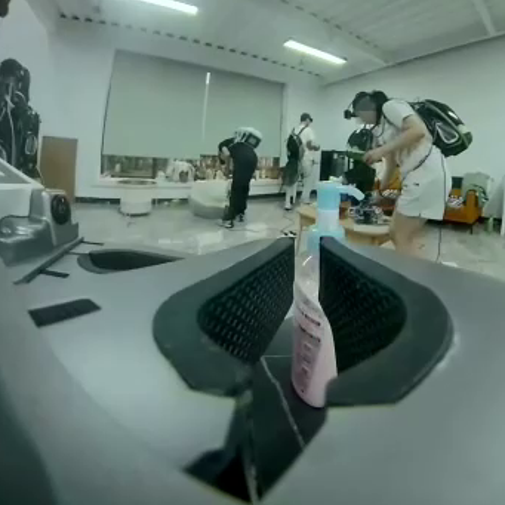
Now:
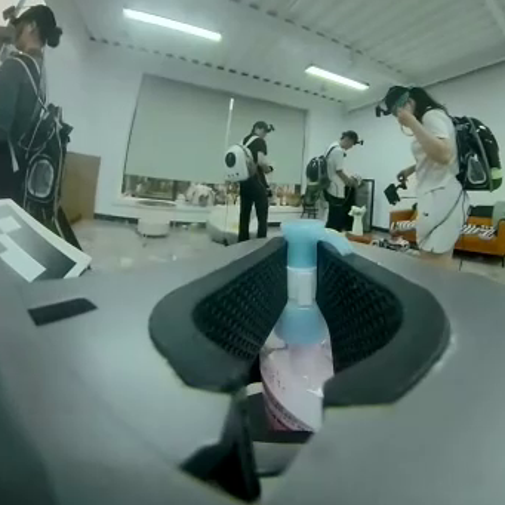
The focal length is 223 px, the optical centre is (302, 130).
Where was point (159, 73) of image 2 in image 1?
[132, 48]
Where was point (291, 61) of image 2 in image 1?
[269, 35]
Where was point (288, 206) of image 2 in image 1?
[267, 179]
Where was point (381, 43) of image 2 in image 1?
[359, 19]
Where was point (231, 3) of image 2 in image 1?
out of view
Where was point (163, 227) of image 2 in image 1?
[145, 205]
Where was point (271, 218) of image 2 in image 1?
[252, 191]
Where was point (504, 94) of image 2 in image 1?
[477, 73]
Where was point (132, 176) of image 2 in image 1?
[110, 157]
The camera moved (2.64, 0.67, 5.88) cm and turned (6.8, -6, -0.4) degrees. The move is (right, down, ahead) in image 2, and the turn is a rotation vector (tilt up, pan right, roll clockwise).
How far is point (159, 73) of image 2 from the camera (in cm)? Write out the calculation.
Match in image 1: (132, 48)
Lens distortion: too large to triangulate
Depth ≈ 353.5 cm
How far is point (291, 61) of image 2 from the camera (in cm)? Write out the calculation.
Match in image 1: (269, 35)
Lens distortion: small
Without the rotation = (269, 35) rotated by (-6.8, 6, 0.4) degrees = (294, 66)
Parallax in y = 66 - 61 = 5 px, too small to triangulate
Depth ≈ 366.0 cm
